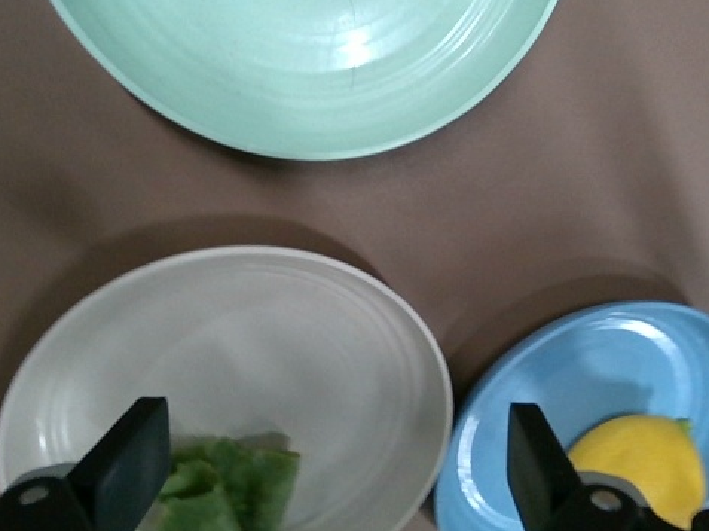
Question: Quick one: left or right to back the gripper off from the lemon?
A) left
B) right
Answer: A

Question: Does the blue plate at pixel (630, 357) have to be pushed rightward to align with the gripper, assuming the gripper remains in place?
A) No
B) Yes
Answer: A

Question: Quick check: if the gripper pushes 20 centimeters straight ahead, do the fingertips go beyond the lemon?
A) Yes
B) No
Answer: A

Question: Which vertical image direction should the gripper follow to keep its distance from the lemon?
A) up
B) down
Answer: A

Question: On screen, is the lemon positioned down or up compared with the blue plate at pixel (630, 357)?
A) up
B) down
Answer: B

